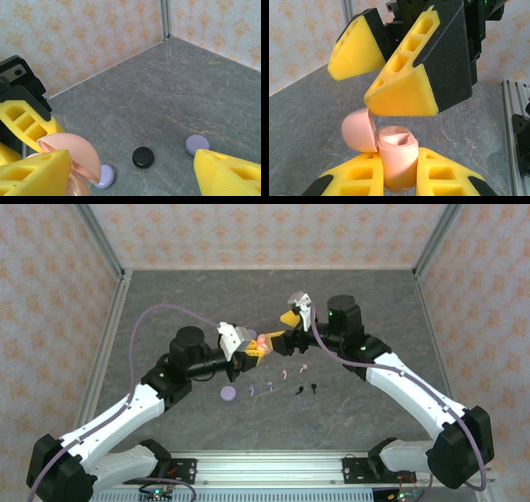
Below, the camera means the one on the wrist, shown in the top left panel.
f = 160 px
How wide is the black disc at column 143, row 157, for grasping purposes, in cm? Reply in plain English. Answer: In reality, the black disc at column 143, row 157 is 4.8 cm wide.
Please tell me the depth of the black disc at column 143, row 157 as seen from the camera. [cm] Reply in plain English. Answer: The black disc at column 143, row 157 has a depth from the camera of 35.2 cm.
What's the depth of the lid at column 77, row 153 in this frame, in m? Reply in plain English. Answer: The lid at column 77, row 153 sits 0.099 m from the camera.
